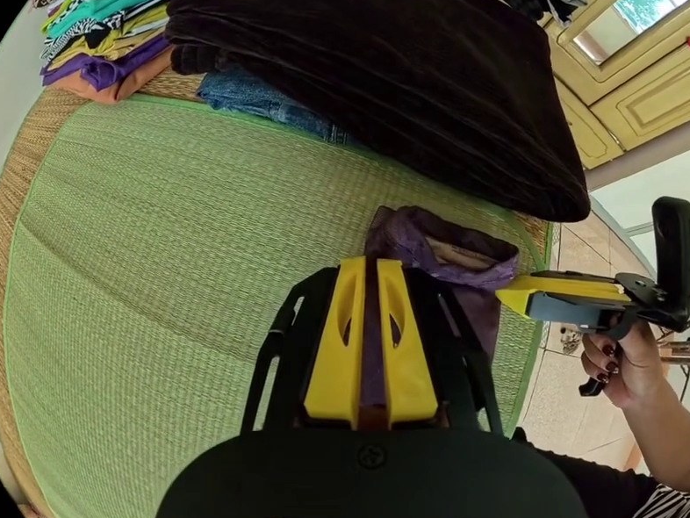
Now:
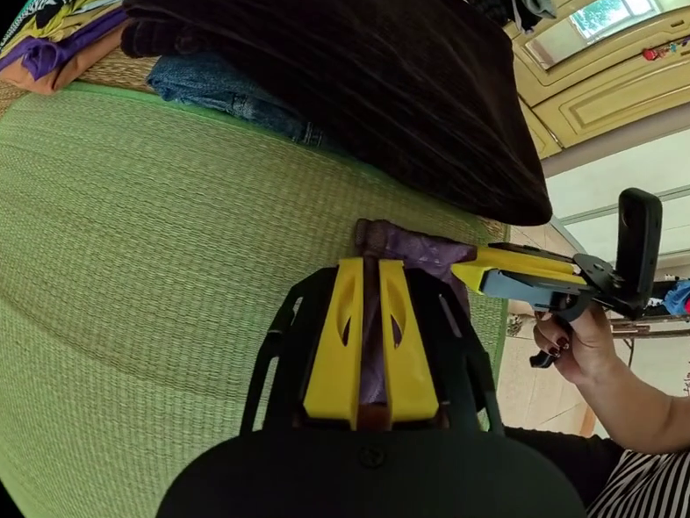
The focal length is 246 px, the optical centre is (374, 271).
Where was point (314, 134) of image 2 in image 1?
[339, 132]
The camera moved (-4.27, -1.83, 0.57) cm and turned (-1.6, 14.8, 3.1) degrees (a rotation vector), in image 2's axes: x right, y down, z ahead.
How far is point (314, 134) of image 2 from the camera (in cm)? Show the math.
Match in image 1: (339, 132)
Lens distortion: too large to triangulate
Depth by eye: about 21.0 cm
